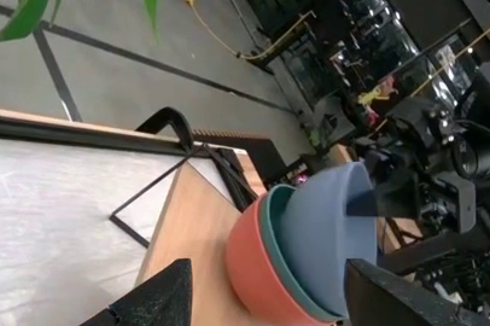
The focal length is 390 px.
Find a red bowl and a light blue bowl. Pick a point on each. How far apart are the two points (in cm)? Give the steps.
Red bowl: at (269, 302), depth ≈ 35.8 cm
Light blue bowl: at (325, 237), depth ≈ 34.5 cm
Offset across the image ≈ 7.7 cm
Depth offset = 35.8 - 34.5 = 1.3 cm
Distance = sqrt(offset across the image^2 + depth offset^2) = sqrt(7.7^2 + 1.3^2) = 7.8 cm
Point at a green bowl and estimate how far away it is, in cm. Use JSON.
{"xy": [276, 198], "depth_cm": 39.6}
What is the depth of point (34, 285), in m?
0.41
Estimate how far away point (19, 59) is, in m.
1.91
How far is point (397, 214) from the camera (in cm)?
40.4
